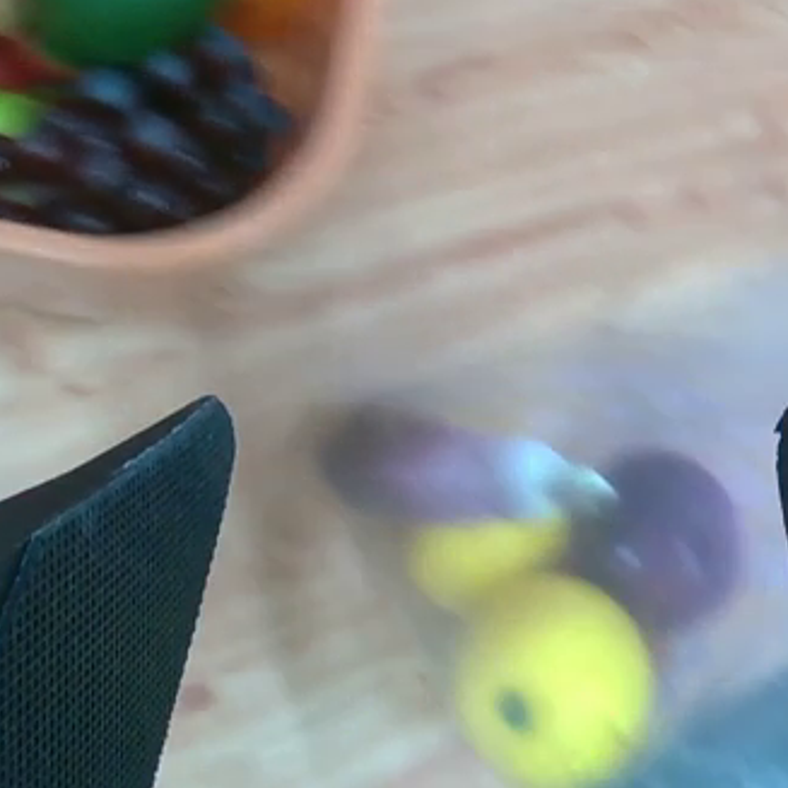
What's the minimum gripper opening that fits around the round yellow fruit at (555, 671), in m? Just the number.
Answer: 0.076
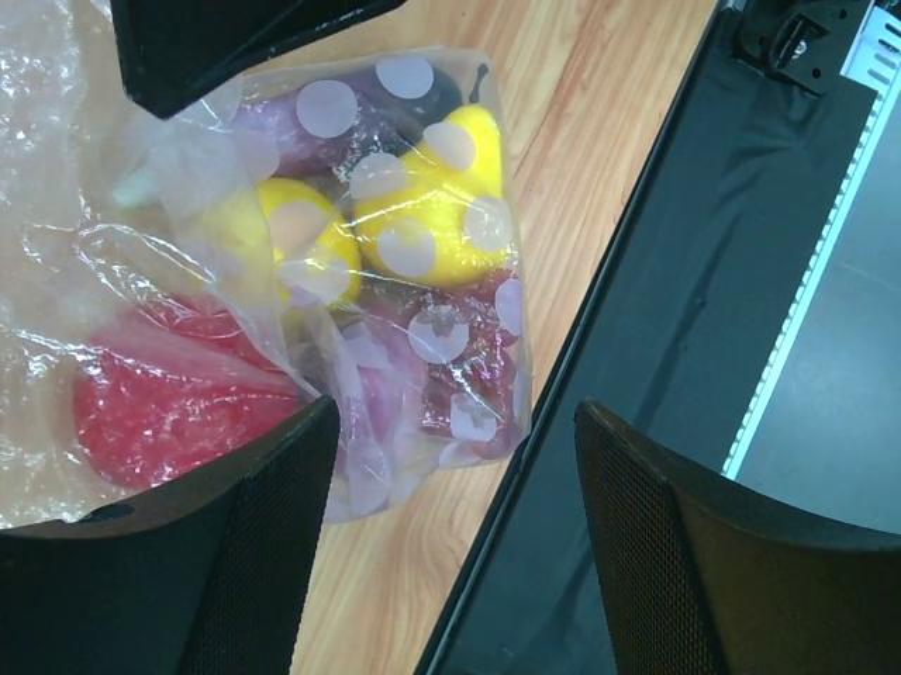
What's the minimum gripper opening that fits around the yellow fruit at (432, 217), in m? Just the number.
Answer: 0.067
